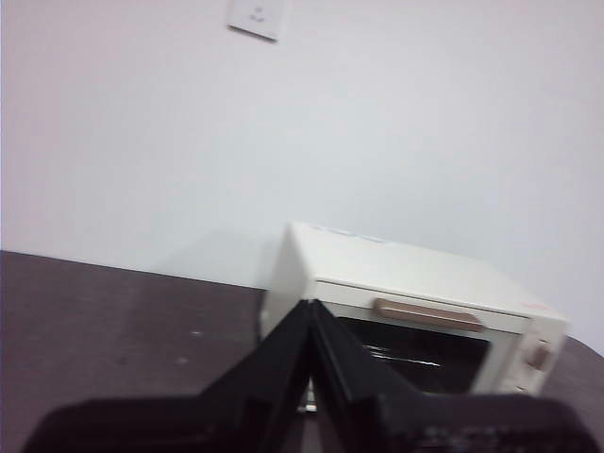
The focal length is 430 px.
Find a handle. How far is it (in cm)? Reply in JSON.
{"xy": [397, 310], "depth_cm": 47.5}
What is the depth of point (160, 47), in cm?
70.7
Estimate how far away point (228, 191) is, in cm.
80.3
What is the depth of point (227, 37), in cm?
72.1
